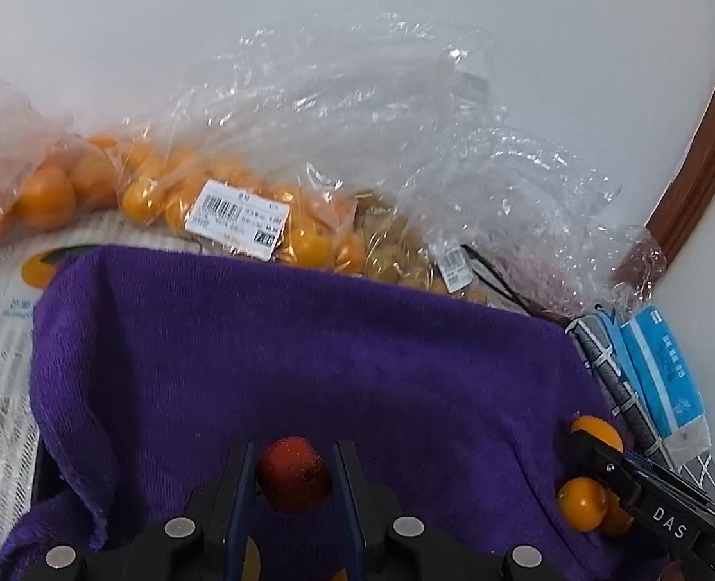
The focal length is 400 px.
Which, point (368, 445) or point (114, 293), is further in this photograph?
point (368, 445)

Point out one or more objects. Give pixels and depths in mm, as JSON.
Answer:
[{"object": "small red fruit", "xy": [294, 473], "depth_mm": 107}, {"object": "purple towel", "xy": [299, 356], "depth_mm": 191}]

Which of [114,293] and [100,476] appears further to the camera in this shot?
[114,293]

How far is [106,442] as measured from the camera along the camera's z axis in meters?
0.10

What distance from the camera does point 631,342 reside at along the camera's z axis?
1.223 ft

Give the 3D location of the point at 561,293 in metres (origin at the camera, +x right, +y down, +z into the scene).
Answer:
(0.208, -0.004, 0.363)

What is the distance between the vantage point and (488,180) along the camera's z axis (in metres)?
0.35

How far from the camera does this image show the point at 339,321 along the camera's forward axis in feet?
0.68

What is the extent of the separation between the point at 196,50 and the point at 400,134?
0.562 ft

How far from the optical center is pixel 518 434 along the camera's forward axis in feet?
0.71

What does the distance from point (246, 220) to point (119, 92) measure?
0.504 ft

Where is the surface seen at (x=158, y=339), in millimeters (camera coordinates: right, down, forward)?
(-84, 20, 153)

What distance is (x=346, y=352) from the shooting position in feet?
0.68

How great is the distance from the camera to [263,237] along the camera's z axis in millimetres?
232

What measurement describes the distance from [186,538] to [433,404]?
6.58 inches

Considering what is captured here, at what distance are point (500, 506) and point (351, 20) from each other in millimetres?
344

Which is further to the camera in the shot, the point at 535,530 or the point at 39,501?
the point at 535,530

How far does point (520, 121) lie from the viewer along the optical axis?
36.7 centimetres
